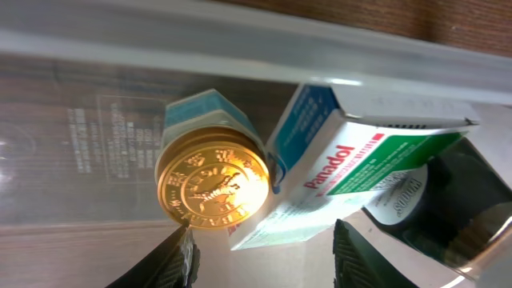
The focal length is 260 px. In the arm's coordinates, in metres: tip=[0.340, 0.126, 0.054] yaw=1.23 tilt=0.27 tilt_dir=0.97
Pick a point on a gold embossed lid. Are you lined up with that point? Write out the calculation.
Gold embossed lid: pixel (214, 182)
Spot straight below the gripper: (224, 152)
Offset right in the image: about -0.012 m
Offset up in the image: about 0.022 m, ignoring height (the point only appears below the landing spot because of the viewpoint)
Image right, in the arm's axes = (cos(yaw), sin(yaw)) = (cos(1.23), sin(1.23)) = (0.334, 0.942)
Image up, in the arm's axes = (-sin(yaw), cos(yaw)) = (-0.942, 0.334)
Move = offset right * image right + offset up * image up = -0.012 * (0.334, 0.942) + 0.022 * (-0.942, 0.334) = (-0.025, -0.004) m
New position = tip + move = (0.340, 0.126) + (-0.025, -0.004) = (0.315, 0.122) m
Length of the move = sqrt((-0.025)^2 + (-0.004)^2) = 0.025 m
Lined up (within 0.02 m)? 0.025 >= 0.02, so no
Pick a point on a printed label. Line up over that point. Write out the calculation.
Printed label: pixel (392, 206)
Spot straight below the gripper: (224, 152)
Offset right in the image: about 0.057 m
Offset up in the image: about 0.004 m
Image right, in the arm's axes = (cos(yaw), sin(yaw)) = (cos(1.23), sin(1.23)) = (0.334, 0.942)
Image up, in the arm's axes = (-sin(yaw), cos(yaw)) = (-0.942, 0.334)
Move = offset right * image right + offset up * image up = 0.057 * (0.334, 0.942) + 0.004 * (-0.942, 0.334) = (0.015, 0.055) m
New position = tip + move = (0.340, 0.126) + (0.015, 0.055) = (0.355, 0.181) m
Length of the move = sqrt(0.015^2 + 0.055^2) = 0.057 m
Already lined up (within 0.02 m)? 0.057 >= 0.02, so no
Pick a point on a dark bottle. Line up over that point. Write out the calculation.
Dark bottle: pixel (443, 212)
Spot straight below the gripper: (224, 152)
Offset right in the image: about 0.065 m
Offset up in the image: about 0.011 m, ignoring height (the point only appears below the landing spot because of the viewpoint)
Image right, in the arm's axes = (cos(yaw), sin(yaw)) = (cos(1.23), sin(1.23)) = (0.334, 0.942)
Image up, in the arm's axes = (-sin(yaw), cos(yaw)) = (-0.942, 0.334)
Move = offset right * image right + offset up * image up = 0.065 * (0.334, 0.942) + 0.011 * (-0.942, 0.334) = (0.011, 0.065) m
New position = tip + move = (0.340, 0.126) + (0.011, 0.065) = (0.351, 0.191) m
Length of the move = sqrt(0.011^2 + 0.065^2) = 0.066 m
Already lined up (within 0.02 m)? 0.066 >= 0.02, so no
